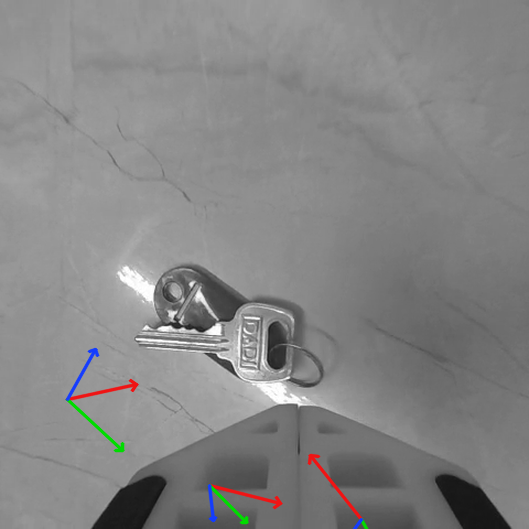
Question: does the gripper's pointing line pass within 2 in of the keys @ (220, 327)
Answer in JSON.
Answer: {"answer": true}

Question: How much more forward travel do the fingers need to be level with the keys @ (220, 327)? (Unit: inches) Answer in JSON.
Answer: {"answer_in": 1.9}

